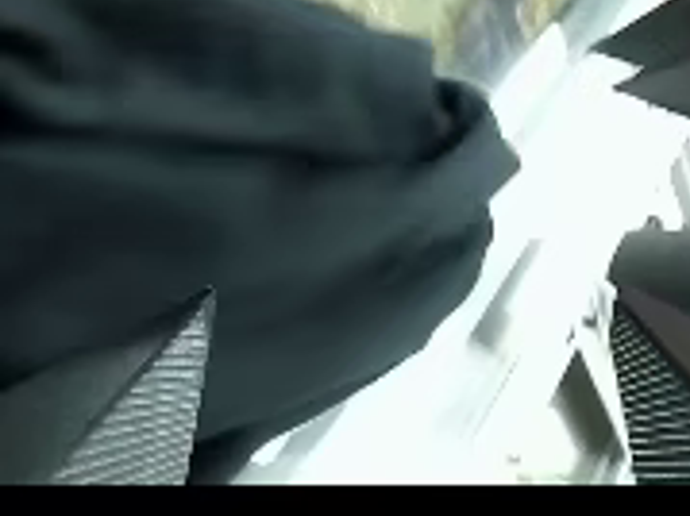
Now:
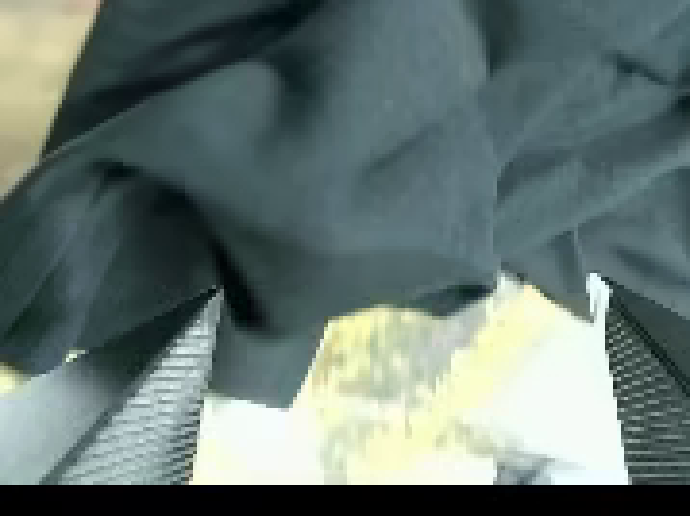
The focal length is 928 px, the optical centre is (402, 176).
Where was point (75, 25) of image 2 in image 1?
out of view
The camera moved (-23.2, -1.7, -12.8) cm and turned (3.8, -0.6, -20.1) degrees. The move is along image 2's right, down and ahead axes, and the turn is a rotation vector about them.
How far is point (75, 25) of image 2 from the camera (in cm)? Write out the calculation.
In image 1: out of view, so can't triangulate
Depth ~ 21.2 cm
